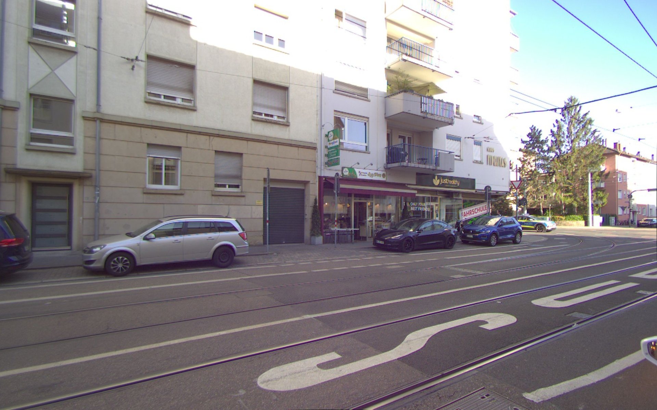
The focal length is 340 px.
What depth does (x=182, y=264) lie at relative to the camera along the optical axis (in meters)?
10.2

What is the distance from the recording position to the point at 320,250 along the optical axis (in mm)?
13444

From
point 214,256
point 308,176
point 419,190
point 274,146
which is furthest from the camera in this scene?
point 419,190

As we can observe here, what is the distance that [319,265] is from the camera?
9888mm

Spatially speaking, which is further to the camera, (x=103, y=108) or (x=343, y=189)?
(x=343, y=189)

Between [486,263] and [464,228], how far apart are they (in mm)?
8728

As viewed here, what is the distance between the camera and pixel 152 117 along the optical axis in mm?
12712

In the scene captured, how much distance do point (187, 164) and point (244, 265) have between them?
18.6 ft

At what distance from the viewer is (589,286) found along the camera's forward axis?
22.6 ft

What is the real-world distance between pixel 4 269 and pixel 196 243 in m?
4.12

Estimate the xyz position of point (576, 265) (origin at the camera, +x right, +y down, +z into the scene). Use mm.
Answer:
(6911, 1575, 9506)

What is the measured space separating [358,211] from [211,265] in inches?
559

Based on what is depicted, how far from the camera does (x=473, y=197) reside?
26370 millimetres

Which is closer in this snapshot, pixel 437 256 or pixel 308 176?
pixel 437 256

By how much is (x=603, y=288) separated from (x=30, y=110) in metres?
19.0

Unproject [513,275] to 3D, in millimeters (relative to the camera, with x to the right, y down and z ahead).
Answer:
(4332, 1553, 7988)

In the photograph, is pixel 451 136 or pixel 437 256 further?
pixel 451 136

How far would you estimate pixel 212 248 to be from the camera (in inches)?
409

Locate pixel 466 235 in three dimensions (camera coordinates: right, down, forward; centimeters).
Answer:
(734, 144, 1826)

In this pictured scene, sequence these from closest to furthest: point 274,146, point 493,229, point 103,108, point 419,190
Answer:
point 103,108 < point 274,146 < point 493,229 < point 419,190

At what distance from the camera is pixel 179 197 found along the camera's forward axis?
1320 centimetres

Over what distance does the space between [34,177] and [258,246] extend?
7.66 meters

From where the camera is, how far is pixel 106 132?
1188 centimetres
